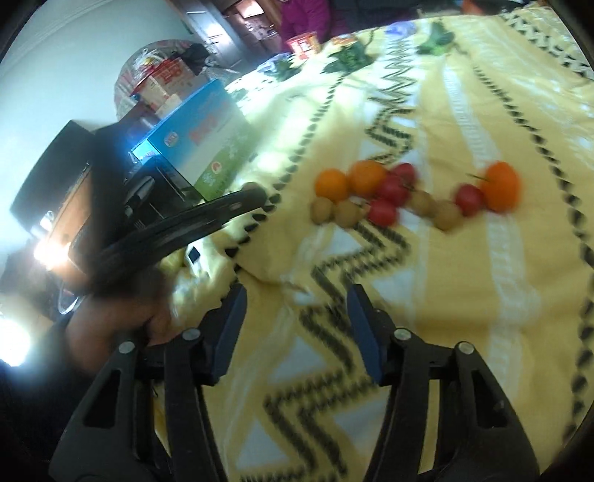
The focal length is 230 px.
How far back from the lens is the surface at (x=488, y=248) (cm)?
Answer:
12 centimeters
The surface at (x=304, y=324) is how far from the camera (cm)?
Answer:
16 centimeters
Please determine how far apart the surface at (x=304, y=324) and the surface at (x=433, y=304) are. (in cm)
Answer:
9 centimeters
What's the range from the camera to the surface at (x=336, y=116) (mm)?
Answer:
311 millimeters
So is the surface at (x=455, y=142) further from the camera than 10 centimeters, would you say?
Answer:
yes
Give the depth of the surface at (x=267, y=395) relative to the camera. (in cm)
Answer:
12 centimeters
